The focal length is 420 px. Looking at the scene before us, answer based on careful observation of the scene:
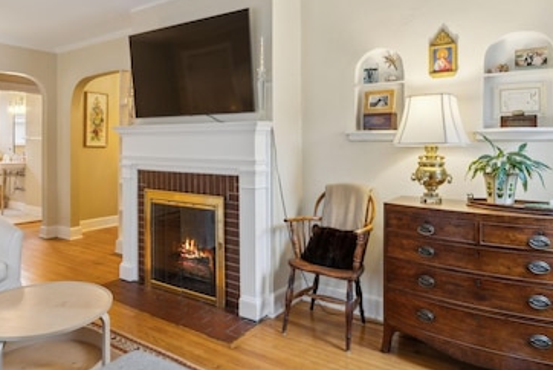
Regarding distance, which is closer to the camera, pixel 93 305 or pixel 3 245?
pixel 93 305

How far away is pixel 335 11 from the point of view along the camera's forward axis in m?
3.20

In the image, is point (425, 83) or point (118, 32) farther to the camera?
point (118, 32)

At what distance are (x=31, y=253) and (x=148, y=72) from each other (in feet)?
8.91

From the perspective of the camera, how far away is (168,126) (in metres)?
3.35

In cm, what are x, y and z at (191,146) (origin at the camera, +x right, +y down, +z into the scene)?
(-70, -32, 330)

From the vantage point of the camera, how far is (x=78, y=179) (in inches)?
215

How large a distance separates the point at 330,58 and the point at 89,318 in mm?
2446

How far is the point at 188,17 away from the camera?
11.0ft

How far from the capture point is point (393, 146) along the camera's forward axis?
3104mm

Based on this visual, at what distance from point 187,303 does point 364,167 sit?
1.73 meters

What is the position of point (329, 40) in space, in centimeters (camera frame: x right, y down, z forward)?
(39, -113, 325)

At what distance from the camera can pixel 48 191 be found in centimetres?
535

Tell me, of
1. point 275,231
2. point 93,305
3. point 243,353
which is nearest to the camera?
point 93,305

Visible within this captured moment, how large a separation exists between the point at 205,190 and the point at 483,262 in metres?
1.92

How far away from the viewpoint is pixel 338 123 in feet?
10.7

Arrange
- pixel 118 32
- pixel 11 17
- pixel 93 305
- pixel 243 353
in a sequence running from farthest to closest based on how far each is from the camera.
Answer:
pixel 118 32 → pixel 11 17 → pixel 243 353 → pixel 93 305

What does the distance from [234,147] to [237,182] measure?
0.87 feet

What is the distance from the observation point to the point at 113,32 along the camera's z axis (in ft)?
14.9

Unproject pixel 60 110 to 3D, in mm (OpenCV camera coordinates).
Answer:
(-2923, -1001, 5279)

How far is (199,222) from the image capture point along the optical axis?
3.40 m

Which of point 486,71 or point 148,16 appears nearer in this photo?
point 486,71

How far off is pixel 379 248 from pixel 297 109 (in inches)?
48.0
